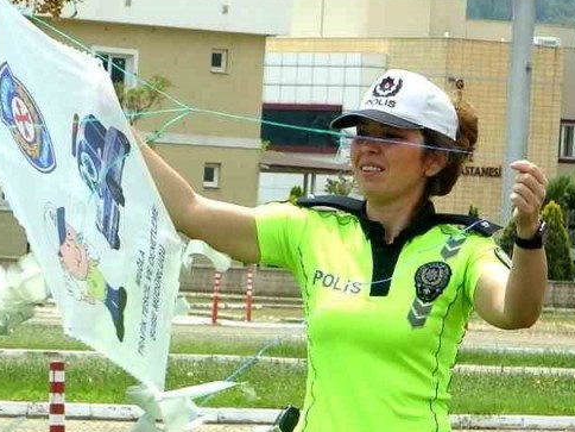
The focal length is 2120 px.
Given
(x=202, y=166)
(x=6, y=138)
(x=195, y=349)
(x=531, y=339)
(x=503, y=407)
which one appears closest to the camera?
(x=6, y=138)

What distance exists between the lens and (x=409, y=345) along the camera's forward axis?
530cm

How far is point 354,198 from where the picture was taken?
5.75 m

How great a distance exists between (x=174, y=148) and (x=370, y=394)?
6319cm

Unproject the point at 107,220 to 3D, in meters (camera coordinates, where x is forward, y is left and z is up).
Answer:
(5.13, 0.44, -0.01)

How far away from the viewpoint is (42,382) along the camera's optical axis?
2233 centimetres

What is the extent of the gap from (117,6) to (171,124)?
197 ft

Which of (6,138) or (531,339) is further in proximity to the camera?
(531,339)

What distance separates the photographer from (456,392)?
23196 mm

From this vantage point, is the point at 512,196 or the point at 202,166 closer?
the point at 512,196

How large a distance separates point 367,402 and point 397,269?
0.37 meters

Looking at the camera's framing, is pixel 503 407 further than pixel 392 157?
Yes

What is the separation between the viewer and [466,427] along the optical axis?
21.1m

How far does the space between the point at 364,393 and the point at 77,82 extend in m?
1.05

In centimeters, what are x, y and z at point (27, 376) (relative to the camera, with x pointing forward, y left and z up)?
(2279, 281, -173)

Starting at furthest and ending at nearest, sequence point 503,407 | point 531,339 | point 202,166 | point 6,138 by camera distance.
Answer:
point 202,166 > point 531,339 > point 503,407 > point 6,138

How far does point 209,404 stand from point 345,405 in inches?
642

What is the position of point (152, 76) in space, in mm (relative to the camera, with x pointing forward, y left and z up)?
(64879, 4126, 4253)

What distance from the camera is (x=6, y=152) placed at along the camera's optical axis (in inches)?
189

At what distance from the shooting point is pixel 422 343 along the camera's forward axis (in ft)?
17.5

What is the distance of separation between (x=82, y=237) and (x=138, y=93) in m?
51.1

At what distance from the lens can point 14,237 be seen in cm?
6623

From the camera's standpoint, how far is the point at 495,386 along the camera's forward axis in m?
24.9
